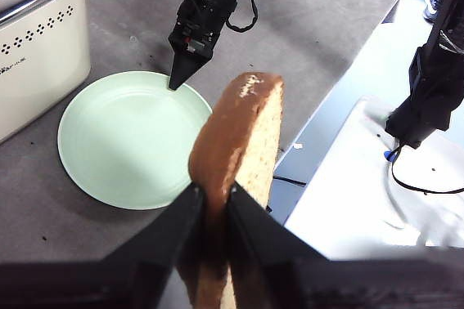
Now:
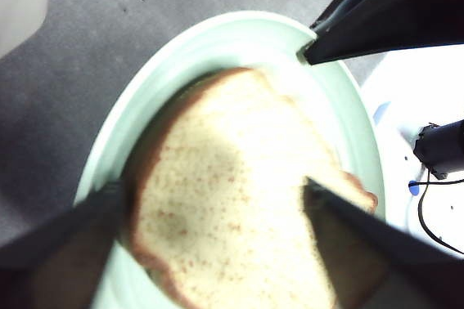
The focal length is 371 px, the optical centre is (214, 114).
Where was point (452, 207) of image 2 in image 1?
[433, 169]
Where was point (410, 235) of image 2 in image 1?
on the gripper
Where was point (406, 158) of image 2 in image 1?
[378, 135]
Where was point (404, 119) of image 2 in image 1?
[373, 108]
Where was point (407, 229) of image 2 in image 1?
[388, 187]
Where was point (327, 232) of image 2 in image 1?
on the gripper
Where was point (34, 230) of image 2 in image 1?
on the gripper
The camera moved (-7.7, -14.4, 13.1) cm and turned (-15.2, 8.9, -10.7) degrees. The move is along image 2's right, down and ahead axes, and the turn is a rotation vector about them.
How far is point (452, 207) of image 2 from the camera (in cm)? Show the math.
In image 1: (433, 169)
Lens distortion: small
Corrected for the turn = (433, 169) rotated by (15.2, -8.9, 10.7) degrees = (355, 101)
Parallax in y = 101 - 207 = -106 px
Pixels from centre = 101 - 114 = -13 px
Depth = (focal length · move down - pixels from centre · move ahead) / parallax = (371 · (-14.4) - (-13) · 13.1) / (-106) = (-5342.4 - (-170.3)) / (-106) = -5172.1 / (-106) = 48.8 cm
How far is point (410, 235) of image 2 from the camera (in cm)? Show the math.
In image 1: it moves with the camera, so can't triangulate
Depth ≈ 9.1 cm
